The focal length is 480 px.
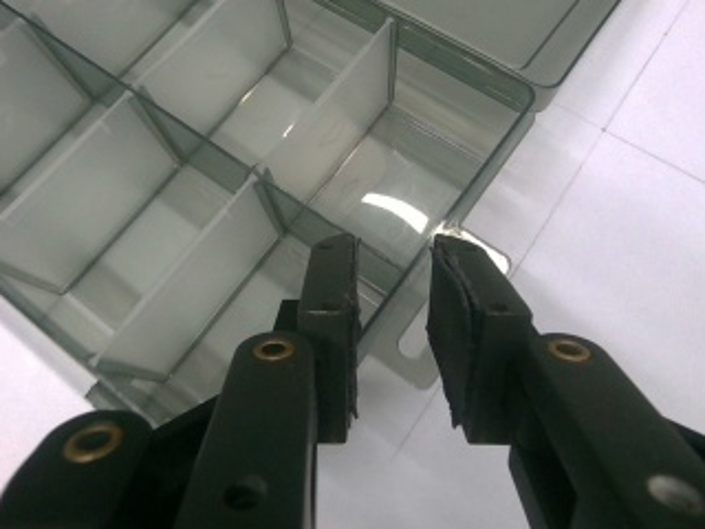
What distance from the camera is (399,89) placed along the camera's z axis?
181mm

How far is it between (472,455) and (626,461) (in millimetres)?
101

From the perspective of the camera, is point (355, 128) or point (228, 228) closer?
point (228, 228)

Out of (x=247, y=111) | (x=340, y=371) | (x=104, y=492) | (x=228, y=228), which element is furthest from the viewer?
(x=247, y=111)

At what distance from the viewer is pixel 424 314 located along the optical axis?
15.7 centimetres

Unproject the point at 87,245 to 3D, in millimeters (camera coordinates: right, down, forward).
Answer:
(-88, -6, 159)

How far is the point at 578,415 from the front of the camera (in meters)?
0.057

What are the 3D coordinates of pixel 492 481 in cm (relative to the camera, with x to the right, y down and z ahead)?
(4.2, 6.4, 14.1)

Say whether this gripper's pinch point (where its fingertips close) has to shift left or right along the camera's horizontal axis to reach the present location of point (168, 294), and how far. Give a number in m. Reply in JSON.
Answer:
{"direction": "left", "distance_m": 0.057}

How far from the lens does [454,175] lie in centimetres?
17.1

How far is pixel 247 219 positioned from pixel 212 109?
61mm

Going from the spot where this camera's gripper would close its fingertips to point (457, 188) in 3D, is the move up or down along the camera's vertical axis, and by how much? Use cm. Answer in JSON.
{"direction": "up", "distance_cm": 3.3}

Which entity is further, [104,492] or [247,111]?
[247,111]

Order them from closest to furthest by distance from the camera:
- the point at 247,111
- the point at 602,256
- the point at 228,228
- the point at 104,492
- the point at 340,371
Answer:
1. the point at 104,492
2. the point at 340,371
3. the point at 228,228
4. the point at 602,256
5. the point at 247,111

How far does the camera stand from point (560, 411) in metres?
0.059

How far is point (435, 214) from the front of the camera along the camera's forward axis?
6.55 inches

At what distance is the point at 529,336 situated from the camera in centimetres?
7.5

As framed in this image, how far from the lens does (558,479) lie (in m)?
0.063

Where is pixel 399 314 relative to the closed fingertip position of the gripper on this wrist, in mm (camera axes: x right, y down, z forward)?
(6, 10, 45)

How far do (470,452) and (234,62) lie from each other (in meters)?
0.152

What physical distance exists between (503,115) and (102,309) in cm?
15.8

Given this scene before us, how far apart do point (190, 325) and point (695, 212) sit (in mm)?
173

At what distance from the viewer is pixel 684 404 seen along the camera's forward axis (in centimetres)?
14.6

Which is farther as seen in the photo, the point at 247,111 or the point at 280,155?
the point at 247,111

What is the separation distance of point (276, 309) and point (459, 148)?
8.7 cm

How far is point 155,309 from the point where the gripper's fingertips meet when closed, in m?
0.062

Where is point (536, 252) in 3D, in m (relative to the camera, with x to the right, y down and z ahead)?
(0.062, -0.004, 0.162)
